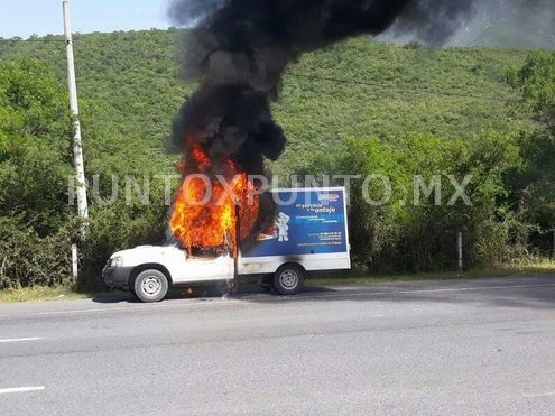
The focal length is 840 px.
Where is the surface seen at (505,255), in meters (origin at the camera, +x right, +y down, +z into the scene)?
(6.14, 1.27, 22.77)

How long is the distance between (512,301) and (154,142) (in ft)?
62.6

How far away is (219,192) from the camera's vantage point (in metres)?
15.5

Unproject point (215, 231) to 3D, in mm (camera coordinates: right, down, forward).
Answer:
(-1132, 431, 15417)

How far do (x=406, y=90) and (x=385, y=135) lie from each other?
35.7ft

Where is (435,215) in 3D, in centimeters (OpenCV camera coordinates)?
(411, 20, 2188)

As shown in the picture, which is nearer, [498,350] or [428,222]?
[498,350]

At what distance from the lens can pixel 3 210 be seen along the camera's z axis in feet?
59.4

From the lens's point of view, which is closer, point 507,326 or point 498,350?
point 498,350

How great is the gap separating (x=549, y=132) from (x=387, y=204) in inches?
272

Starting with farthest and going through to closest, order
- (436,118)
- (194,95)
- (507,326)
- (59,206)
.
(436,118), (59,206), (194,95), (507,326)

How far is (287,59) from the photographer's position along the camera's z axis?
611 inches

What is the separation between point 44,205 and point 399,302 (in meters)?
8.56

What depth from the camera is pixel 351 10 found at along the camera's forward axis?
15.1 m

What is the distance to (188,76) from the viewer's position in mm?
15831

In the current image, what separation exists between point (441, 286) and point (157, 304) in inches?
238

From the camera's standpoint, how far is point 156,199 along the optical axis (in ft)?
61.9

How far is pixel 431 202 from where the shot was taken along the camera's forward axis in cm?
2192

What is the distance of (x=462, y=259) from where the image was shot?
22.0 meters

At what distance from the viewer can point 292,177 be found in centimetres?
2040

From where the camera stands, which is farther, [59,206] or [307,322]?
[59,206]

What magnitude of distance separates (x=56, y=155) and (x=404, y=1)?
8320mm

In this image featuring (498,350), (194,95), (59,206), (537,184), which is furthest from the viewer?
(537,184)
